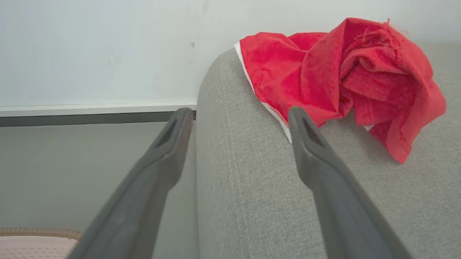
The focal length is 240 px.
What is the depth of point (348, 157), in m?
0.246
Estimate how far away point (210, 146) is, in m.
0.320
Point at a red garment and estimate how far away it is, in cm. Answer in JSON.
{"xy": [358, 67], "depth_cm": 21.8}
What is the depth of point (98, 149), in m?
0.609
